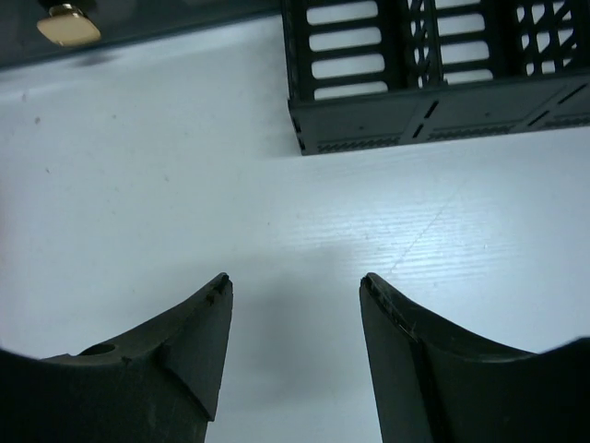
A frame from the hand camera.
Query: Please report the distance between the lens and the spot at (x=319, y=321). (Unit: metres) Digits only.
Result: 0.271
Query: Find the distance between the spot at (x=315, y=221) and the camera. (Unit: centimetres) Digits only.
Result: 28.0
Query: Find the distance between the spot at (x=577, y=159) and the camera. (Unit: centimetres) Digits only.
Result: 26.8
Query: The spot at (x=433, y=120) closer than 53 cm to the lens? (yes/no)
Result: yes
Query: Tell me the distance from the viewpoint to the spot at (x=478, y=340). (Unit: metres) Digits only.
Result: 0.079
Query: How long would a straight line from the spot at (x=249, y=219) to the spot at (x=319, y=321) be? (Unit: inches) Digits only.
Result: 3.7
